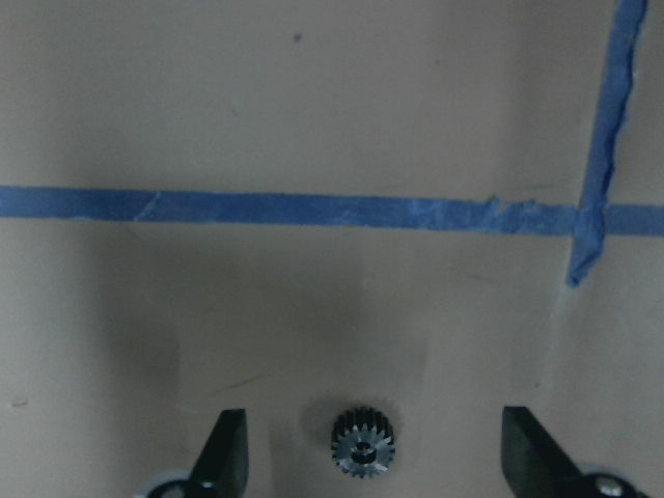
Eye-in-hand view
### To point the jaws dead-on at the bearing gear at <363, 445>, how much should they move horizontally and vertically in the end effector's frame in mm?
2 to the left, 11 down

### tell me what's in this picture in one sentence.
a small dark toothed gear sits on a plain pale surface between two black gripper fingers, with strips of blue tape crossing beyond it.

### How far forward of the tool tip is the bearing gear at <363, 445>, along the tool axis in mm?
7

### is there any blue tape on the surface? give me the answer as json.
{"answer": "yes"}

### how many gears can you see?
there is one gear.

